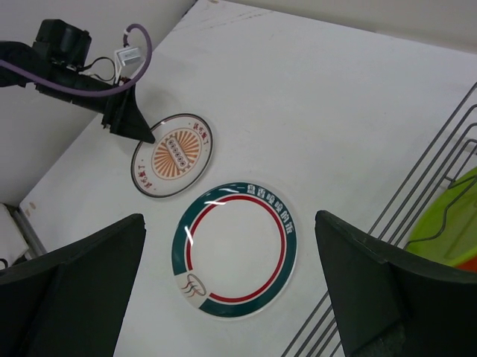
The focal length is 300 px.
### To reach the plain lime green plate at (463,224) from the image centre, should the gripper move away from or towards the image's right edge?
towards

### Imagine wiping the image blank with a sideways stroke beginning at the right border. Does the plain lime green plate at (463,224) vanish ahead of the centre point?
yes

